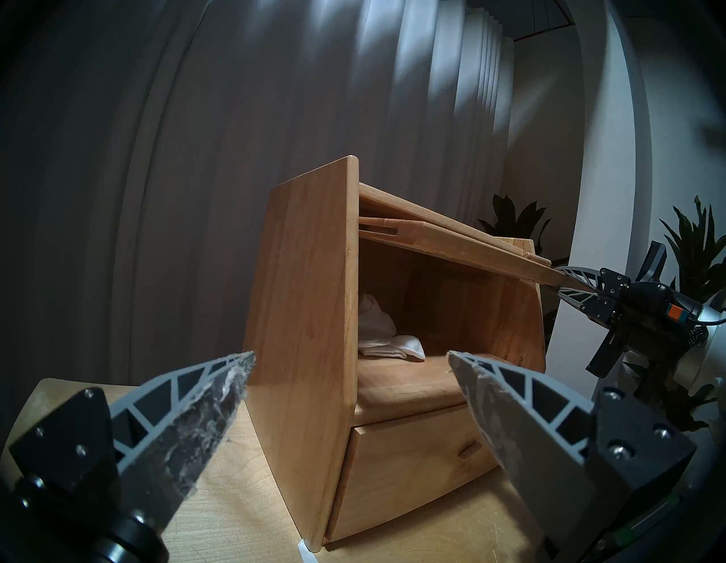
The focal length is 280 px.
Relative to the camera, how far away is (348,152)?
45.54 inches

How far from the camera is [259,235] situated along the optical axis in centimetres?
99.8

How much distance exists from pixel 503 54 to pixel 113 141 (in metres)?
2.287

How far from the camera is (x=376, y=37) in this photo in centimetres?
114.9

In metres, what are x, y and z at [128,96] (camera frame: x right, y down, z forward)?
(-0.723, -0.577, 0.686)

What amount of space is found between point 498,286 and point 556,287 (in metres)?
0.218

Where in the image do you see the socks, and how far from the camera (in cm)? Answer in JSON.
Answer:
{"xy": [387, 338], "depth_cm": 40.0}

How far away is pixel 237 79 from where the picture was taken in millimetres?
877

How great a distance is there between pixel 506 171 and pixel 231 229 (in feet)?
5.668

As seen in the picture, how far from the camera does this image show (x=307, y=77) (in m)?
1.020

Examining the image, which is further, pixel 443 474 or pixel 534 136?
pixel 534 136

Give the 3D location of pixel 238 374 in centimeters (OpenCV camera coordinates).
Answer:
(-4.2, 3.3, 9.3)

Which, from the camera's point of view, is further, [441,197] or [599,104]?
[441,197]

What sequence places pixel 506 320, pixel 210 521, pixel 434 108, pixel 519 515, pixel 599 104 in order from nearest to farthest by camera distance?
1. pixel 210 521
2. pixel 519 515
3. pixel 506 320
4. pixel 599 104
5. pixel 434 108

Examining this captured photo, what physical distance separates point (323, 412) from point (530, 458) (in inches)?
8.16

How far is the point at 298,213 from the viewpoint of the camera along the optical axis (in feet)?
1.159

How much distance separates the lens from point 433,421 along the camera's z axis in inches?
10.62

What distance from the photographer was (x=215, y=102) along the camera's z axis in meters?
0.853
